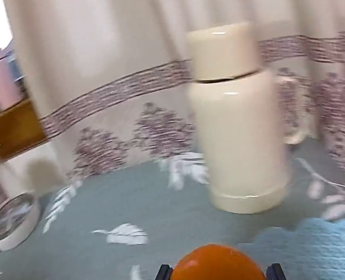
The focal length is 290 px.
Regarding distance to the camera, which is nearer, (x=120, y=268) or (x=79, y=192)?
(x=120, y=268)

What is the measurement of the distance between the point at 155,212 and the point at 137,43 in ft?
1.07

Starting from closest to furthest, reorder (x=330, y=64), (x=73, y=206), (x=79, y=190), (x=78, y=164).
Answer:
1. (x=330, y=64)
2. (x=73, y=206)
3. (x=79, y=190)
4. (x=78, y=164)

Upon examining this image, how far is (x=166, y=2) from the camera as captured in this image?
518 millimetres

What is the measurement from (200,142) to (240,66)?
118 millimetres

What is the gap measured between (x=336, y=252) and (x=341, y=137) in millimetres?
374

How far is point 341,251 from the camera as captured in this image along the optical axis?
22.7cm

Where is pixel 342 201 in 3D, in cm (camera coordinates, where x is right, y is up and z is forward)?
(21.9, -7.4, 31.9)

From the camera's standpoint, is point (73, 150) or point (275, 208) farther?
point (73, 150)

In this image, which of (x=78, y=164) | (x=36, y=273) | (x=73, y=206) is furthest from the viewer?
(x=78, y=164)

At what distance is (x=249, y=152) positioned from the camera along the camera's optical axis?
1.132 ft

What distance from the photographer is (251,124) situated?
332 millimetres

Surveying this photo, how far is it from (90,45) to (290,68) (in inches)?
16.39

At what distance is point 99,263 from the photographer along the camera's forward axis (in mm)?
369

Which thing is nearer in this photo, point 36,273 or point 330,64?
point 36,273

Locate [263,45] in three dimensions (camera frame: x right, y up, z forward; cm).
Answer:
(17.6, 20.1, 55.0)

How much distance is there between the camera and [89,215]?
48.7cm

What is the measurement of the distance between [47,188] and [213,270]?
73.3cm

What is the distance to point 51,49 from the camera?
55.1 cm

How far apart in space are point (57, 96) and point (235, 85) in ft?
1.34

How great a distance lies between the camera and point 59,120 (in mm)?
588

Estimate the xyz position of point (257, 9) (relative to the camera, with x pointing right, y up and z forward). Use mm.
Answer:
(157, 269, 522)

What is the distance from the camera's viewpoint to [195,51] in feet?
1.10
